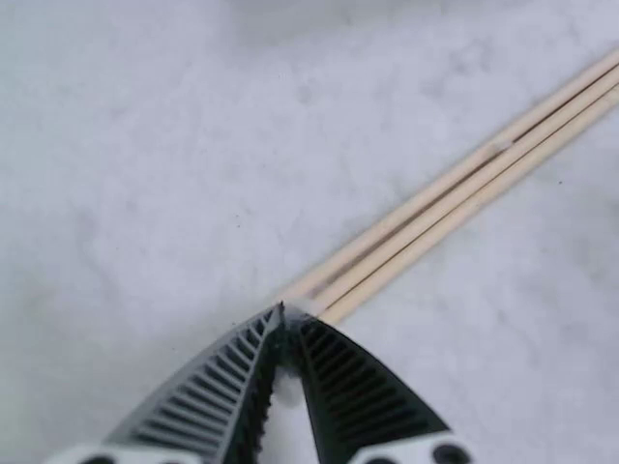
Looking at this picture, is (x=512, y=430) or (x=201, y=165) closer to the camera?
(x=512, y=430)

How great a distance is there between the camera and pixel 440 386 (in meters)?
0.13

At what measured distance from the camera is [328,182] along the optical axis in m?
0.16

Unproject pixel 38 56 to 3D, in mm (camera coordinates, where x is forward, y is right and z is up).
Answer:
(198, -123, 81)

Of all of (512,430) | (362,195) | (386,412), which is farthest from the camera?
(362,195)

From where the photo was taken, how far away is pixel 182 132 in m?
0.17

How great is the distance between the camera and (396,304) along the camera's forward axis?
142 mm

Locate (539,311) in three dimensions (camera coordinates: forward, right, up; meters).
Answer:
(0.136, 0.071, -0.024)

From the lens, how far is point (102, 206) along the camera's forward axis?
16.7 centimetres

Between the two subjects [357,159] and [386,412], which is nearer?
[386,412]

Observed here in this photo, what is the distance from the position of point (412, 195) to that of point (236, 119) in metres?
0.08

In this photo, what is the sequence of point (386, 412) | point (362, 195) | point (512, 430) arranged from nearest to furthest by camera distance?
point (386, 412) < point (512, 430) < point (362, 195)

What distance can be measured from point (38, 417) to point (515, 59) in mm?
213

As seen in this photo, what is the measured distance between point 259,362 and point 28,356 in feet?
0.32

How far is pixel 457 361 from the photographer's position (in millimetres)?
134

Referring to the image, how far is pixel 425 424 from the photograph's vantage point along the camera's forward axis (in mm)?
83

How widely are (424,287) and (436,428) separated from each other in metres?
0.07

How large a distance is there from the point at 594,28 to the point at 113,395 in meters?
0.22

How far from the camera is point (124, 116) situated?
0.594 ft

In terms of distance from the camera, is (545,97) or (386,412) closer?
(386,412)

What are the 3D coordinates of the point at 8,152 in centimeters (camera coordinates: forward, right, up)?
(18.2, -12.5, 3.4)

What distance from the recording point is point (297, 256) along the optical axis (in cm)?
15.2

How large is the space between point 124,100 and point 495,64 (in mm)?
151
